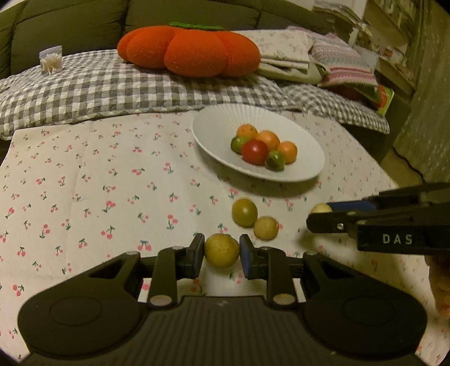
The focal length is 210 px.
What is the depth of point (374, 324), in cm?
3.8
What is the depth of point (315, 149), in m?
0.318
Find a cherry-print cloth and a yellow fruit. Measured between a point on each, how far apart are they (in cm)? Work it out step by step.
Cherry-print cloth: at (112, 182), depth ~ 23.9 cm
Yellow fruit: at (222, 251), depth ~ 14.2 cm
Gap in the image plane ~ 14.8 cm
Depth gap = 23.9 - 14.2 = 9.7 cm
Distance = sqrt(gap in the image plane**2 + depth gap**2) = sqrt(14.8**2 + 9.7**2) = 17.7 cm
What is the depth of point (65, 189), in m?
0.213
